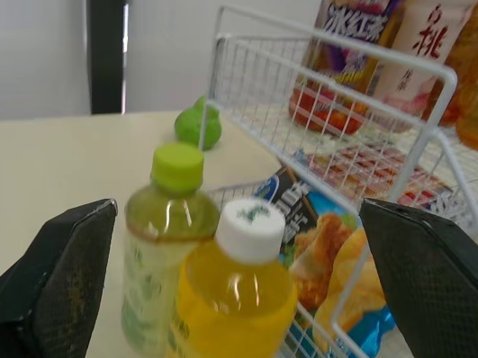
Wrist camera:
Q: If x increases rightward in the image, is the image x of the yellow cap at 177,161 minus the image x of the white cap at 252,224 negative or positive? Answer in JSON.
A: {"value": "negative"}
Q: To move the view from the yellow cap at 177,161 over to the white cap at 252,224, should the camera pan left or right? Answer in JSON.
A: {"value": "right"}
